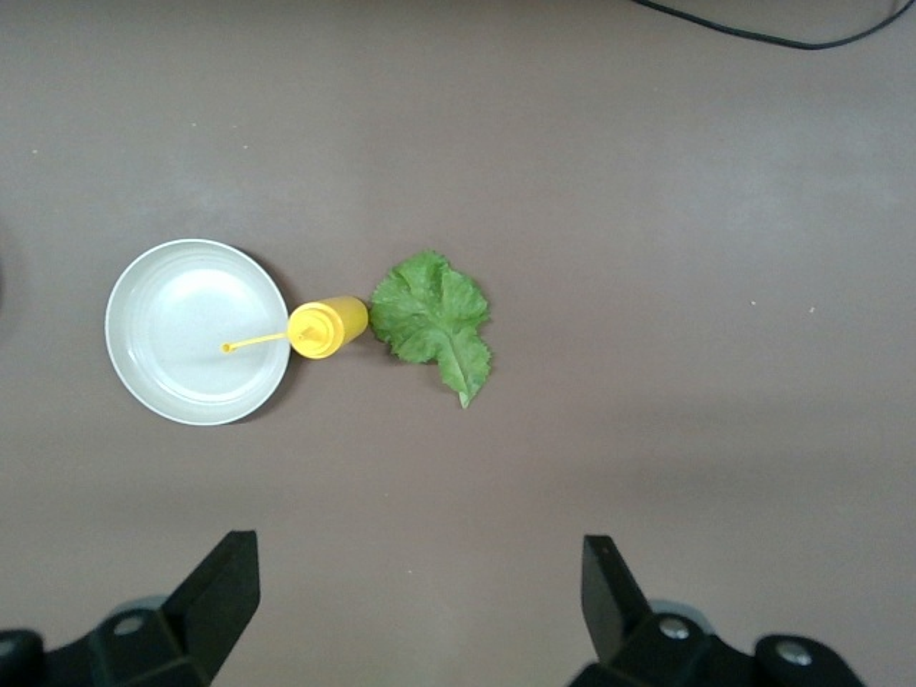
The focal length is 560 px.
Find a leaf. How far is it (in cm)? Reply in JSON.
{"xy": [431, 308], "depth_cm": 58.9}
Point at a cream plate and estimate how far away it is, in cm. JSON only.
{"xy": [192, 294], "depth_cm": 59.6}
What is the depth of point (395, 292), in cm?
59.0
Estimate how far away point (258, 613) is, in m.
0.648
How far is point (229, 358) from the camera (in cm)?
60.5
